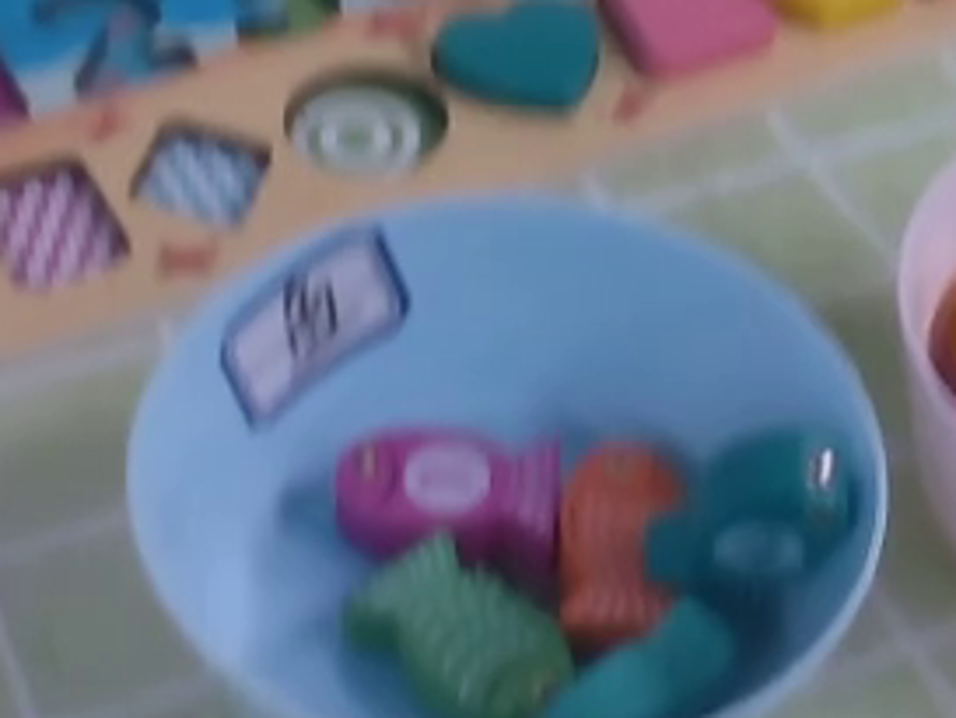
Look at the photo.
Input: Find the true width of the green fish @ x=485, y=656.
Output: 2.4 cm
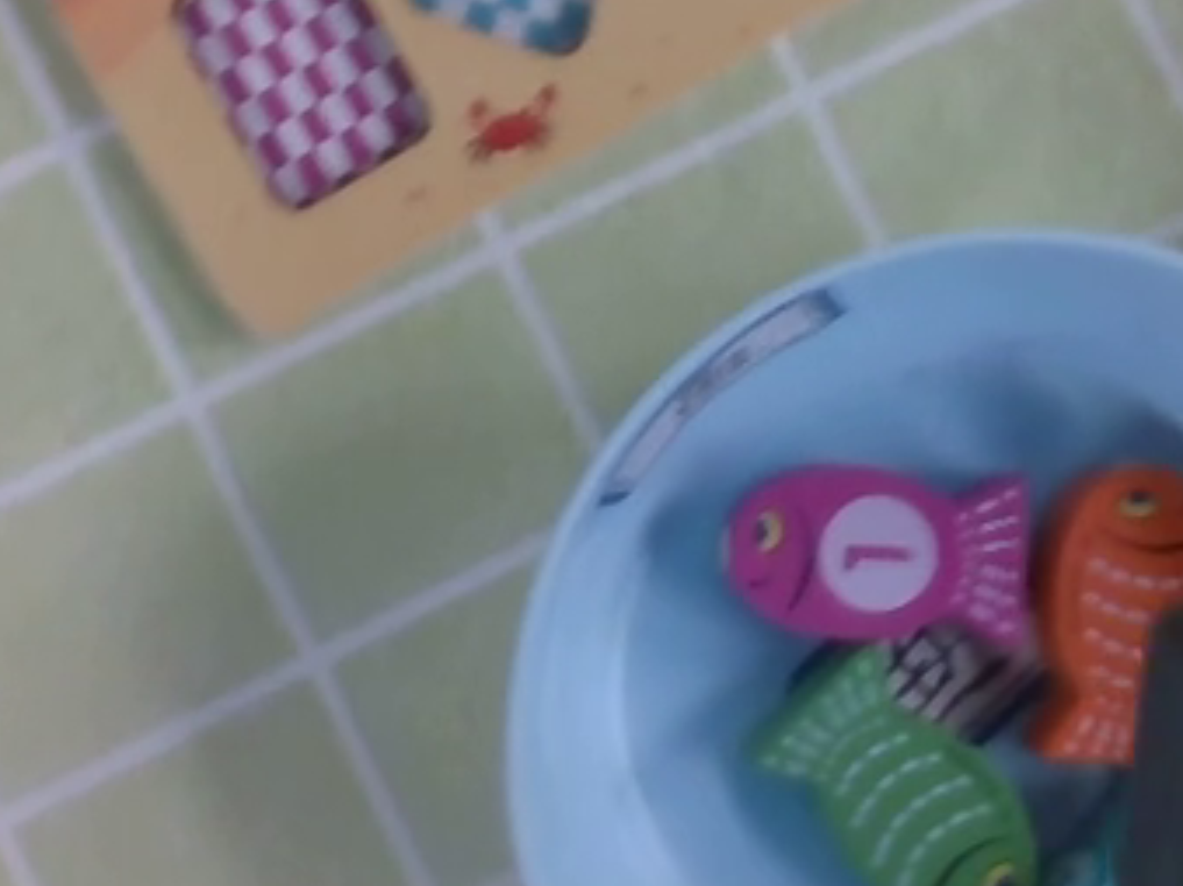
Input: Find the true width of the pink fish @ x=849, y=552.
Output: 2.2 cm
